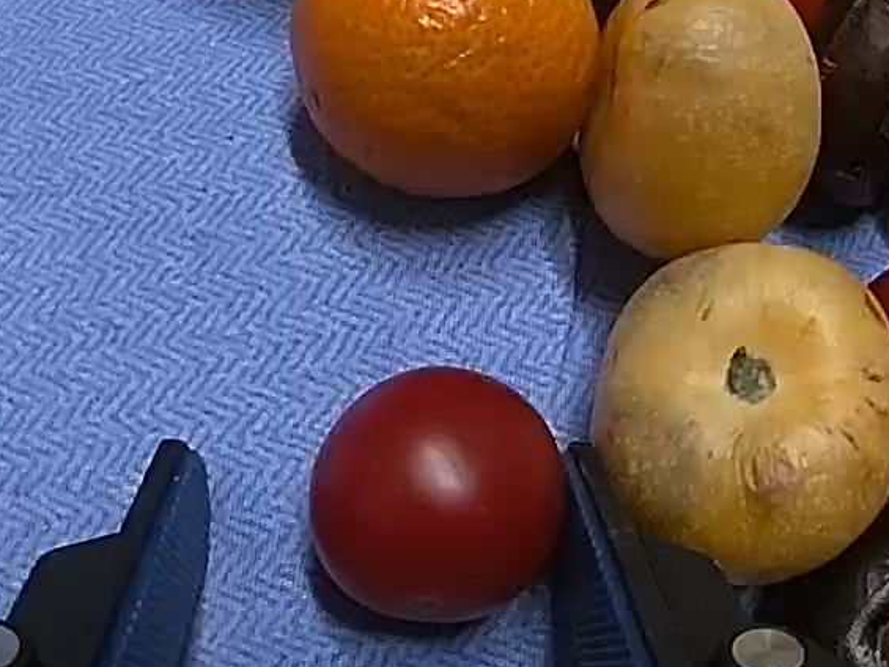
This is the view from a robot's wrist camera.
Getting the red tomato @ <438, 482> to the pale yellow round fruit @ <752, 397> means moving it which way on screen, right or left?
=> right
Is the red tomato @ <438, 482> too wide for fingers limited to a 7 cm opening?
=> no
